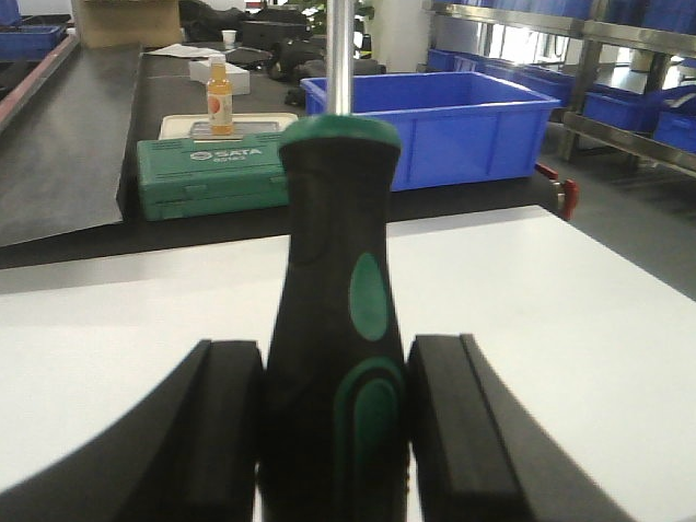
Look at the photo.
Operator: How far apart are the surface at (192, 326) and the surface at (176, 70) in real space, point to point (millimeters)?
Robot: 1725 mm.
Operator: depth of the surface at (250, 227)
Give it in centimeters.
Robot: 101 cm.
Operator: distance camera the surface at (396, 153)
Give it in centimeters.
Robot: 11 cm.
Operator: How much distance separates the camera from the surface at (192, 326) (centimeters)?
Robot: 77 cm.
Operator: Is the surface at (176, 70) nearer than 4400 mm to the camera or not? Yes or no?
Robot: Yes.
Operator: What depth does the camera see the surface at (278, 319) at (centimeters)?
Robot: 11 cm.
